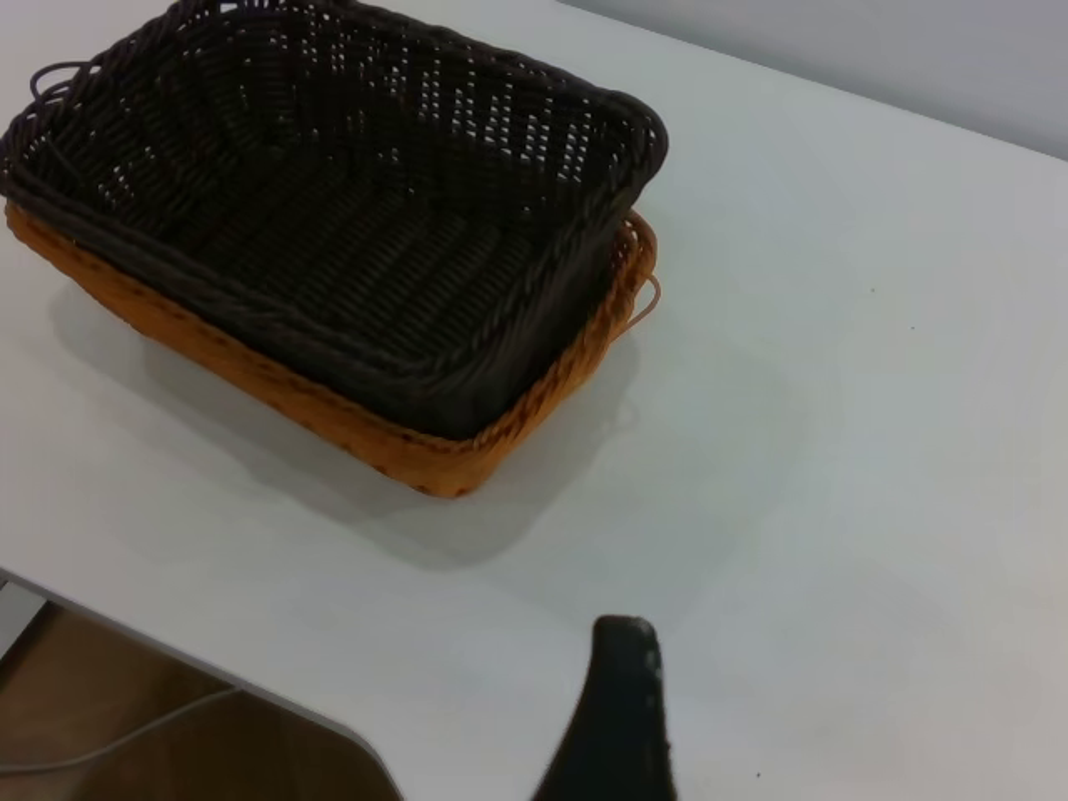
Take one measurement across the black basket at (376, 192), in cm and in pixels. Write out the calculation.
Actual span ≈ 30.3 cm
Opposite edges: (108, 50), (596, 303)
Span in pixels = √((596 - 108)² + (303 - 50)²) = 550 px
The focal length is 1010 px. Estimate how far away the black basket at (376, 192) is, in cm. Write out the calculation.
Depth = focal length × actual span / span in pixels = 1010 × 30.3 / 550 = 55.6 cm
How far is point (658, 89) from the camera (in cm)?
74.6
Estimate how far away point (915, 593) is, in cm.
52.1
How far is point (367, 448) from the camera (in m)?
0.489
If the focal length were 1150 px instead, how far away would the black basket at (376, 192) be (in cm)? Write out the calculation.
Depth = focal length × actual span / span in pixels = 1150 × 30.3 / 550 = 63.4 cm
